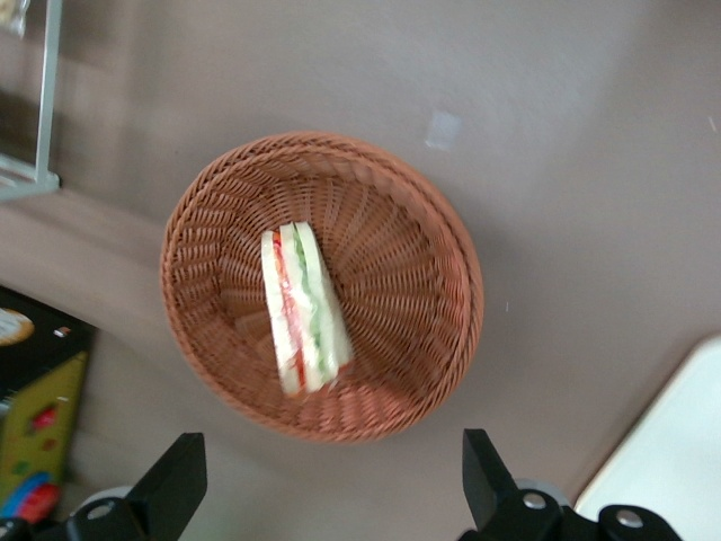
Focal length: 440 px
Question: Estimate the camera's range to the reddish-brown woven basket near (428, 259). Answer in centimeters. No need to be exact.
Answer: Around 40 cm.

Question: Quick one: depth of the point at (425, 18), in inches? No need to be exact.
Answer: Maybe 14 in.

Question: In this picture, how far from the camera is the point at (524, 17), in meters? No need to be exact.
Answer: About 0.35 m.

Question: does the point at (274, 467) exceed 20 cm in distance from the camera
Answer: Yes

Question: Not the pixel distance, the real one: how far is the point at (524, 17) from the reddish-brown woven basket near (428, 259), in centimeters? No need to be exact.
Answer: Looks like 21 cm.

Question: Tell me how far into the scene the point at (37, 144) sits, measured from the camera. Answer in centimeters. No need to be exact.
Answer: 42 cm, roughly.

